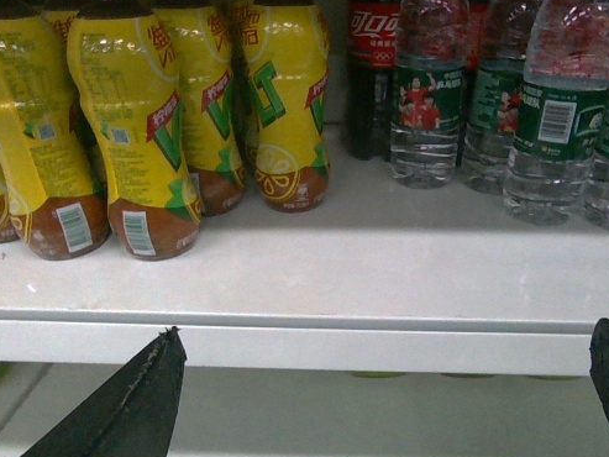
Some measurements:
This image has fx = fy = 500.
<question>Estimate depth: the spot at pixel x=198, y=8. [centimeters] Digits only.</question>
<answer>37.0</answer>
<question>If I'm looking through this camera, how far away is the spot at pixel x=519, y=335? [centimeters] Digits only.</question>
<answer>30.2</answer>
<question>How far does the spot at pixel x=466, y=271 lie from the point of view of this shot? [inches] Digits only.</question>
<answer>14.1</answer>
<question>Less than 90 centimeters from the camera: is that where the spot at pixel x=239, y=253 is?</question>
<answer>Yep.</answer>
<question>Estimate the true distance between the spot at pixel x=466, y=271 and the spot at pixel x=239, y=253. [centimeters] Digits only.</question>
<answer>17.3</answer>
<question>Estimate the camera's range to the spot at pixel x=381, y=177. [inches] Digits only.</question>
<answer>20.1</answer>
